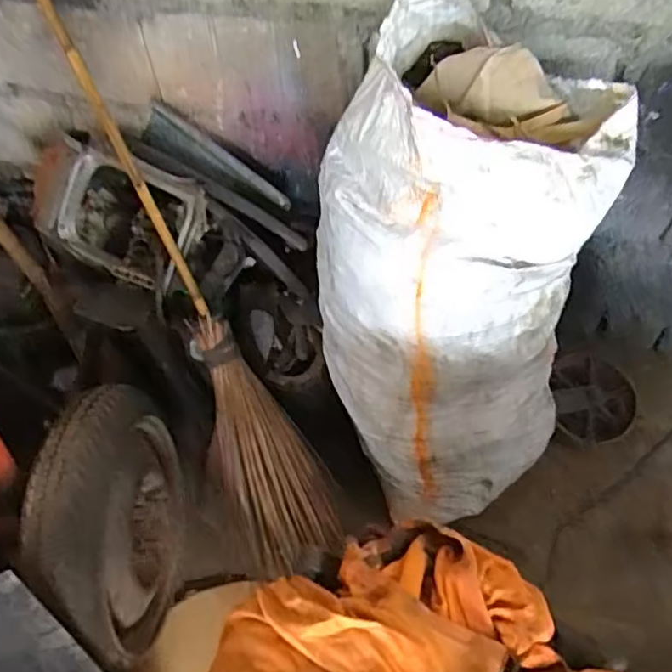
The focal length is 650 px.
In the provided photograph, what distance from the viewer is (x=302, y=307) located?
129.3 cm

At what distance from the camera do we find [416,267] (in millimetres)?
853

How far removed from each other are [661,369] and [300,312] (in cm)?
92.3

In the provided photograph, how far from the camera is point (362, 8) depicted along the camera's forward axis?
1047mm

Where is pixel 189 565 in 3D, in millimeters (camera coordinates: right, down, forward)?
(-297, 462, 1314)

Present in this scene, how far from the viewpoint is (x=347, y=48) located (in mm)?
1111

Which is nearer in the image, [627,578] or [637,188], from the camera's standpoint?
[637,188]

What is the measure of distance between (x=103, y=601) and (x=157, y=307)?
0.486 m

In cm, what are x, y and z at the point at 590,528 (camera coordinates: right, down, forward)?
(53.5, 40.3, 139.9)

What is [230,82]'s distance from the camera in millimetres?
1240

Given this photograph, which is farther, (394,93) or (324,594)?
(394,93)

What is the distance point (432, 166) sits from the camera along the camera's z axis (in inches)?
29.05

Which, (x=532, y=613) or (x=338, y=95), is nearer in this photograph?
(x=532, y=613)

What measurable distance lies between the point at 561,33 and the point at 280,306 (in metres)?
0.668

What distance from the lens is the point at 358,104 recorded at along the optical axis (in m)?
0.882

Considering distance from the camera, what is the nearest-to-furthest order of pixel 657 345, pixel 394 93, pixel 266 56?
1. pixel 394 93
2. pixel 266 56
3. pixel 657 345

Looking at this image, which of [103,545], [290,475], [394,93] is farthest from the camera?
[290,475]

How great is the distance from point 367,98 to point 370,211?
148 millimetres

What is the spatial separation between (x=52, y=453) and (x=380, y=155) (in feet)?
2.058

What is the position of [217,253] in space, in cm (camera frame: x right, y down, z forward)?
(-25.1, -17.4, 136.1)

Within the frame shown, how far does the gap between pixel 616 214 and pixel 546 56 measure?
396 mm

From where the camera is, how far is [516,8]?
0.978 metres

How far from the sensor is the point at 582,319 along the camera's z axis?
5.225 feet
